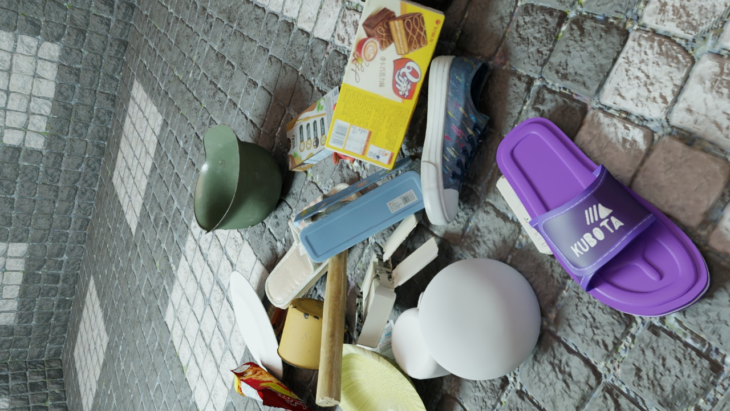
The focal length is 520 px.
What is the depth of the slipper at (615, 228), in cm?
54.3
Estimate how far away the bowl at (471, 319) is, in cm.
63.0
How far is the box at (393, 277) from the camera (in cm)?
77.1
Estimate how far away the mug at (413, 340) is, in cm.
71.2
